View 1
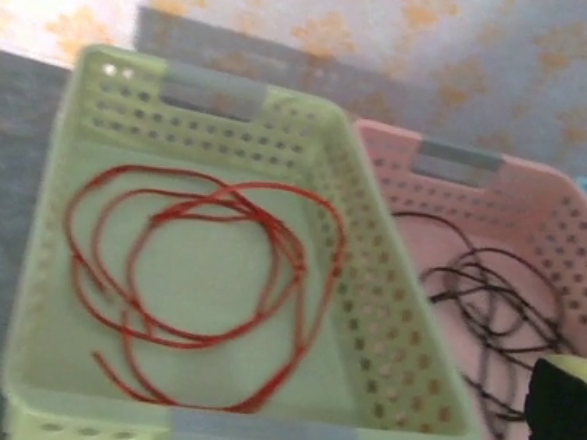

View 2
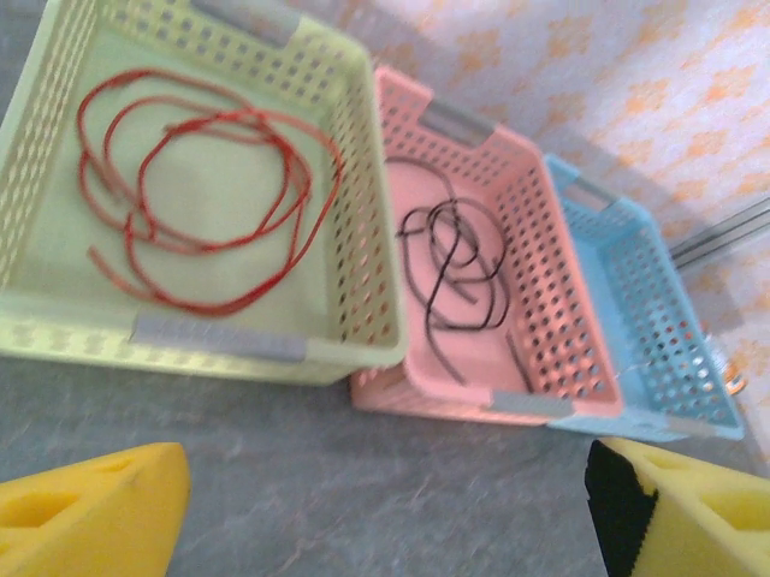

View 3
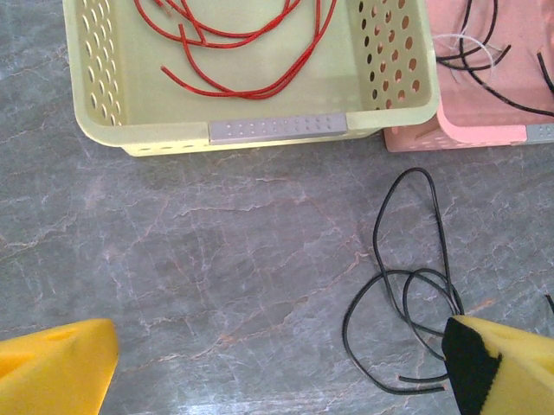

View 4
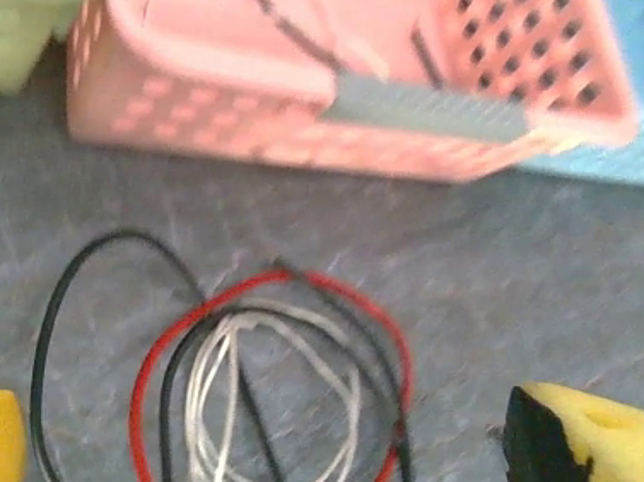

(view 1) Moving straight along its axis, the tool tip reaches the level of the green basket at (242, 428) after 3.8 inches.
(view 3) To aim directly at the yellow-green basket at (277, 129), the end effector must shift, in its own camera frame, up.
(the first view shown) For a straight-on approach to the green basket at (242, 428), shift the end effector 0.3 inches to the right and 4.8 inches down.
